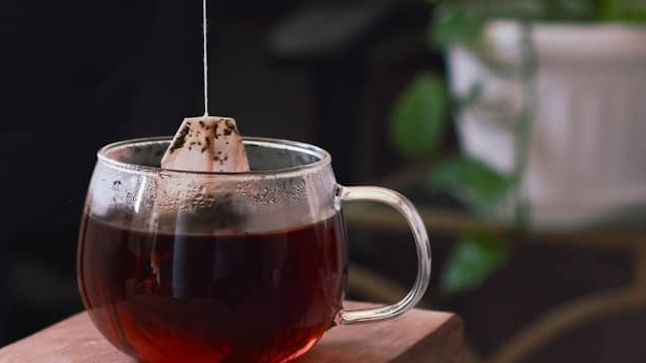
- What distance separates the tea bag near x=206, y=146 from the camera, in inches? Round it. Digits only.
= 33
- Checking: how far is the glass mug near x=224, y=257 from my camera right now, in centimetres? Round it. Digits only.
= 81
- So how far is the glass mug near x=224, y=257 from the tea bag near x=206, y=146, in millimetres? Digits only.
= 51
